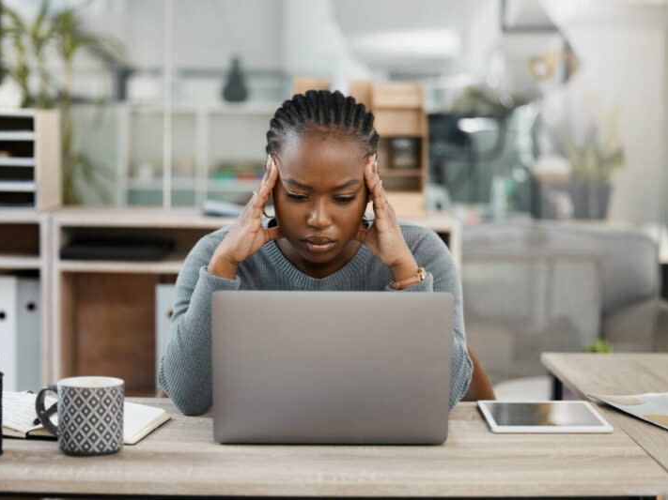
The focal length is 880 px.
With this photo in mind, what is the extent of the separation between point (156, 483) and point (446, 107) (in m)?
3.12

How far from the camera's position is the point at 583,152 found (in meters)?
4.02

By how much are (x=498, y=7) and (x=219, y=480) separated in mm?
3360

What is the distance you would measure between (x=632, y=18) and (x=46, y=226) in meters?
2.70

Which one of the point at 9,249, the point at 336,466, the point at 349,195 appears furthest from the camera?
the point at 9,249

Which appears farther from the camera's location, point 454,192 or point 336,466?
point 454,192

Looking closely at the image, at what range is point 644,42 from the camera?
13.1ft

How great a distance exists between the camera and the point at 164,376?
5.08ft

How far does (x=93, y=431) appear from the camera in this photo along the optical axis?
1.22m

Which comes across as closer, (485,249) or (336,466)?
(336,466)

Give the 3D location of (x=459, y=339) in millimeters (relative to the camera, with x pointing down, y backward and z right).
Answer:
(162, -1608, 229)

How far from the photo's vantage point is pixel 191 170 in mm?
4160

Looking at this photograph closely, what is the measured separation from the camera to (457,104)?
158 inches

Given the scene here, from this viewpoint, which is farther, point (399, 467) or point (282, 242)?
point (282, 242)

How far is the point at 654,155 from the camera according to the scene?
403 centimetres

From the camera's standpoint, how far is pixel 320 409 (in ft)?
4.06

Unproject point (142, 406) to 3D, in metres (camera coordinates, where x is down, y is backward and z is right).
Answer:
(0.26, -1.44, -0.31)

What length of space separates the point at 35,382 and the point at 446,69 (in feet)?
7.28

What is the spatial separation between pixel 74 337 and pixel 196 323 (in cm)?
220

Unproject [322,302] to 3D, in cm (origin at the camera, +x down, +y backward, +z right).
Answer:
(7, -121, -2)

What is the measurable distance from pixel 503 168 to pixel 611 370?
2.26 metres

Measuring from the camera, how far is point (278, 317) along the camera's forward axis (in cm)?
121

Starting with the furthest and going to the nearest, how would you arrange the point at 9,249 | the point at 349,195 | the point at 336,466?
the point at 9,249, the point at 349,195, the point at 336,466
